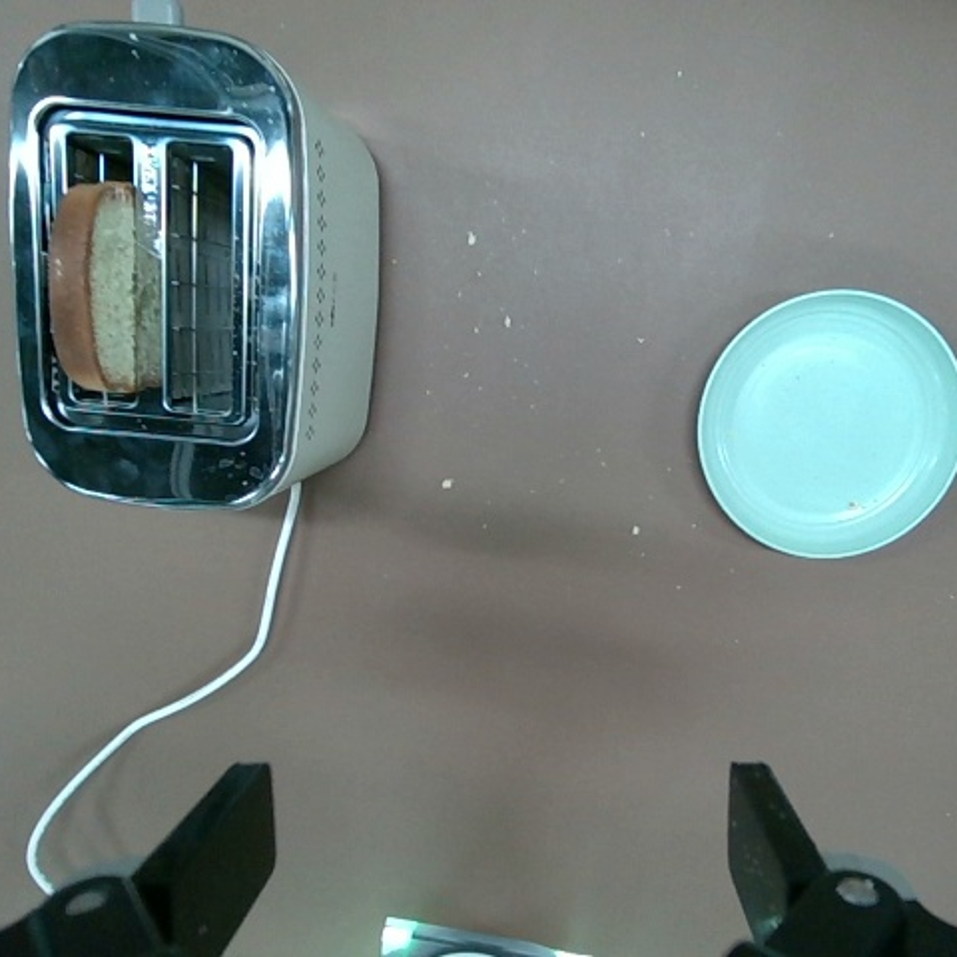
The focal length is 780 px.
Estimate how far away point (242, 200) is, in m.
0.392
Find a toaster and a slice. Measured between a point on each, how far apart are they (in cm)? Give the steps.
Toaster: at (256, 188), depth ≈ 39.2 cm
Slice: at (104, 298), depth ≈ 37.1 cm
Difference across the image ≈ 8.9 cm
Depth difference = 39.2 - 37.1 = 2.1 cm
Total distance = sqrt(difference across the image^2 + depth difference^2) = sqrt(8.9^2 + 2.1^2) = 9.1 cm
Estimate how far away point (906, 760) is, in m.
0.637
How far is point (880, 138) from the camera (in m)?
0.548
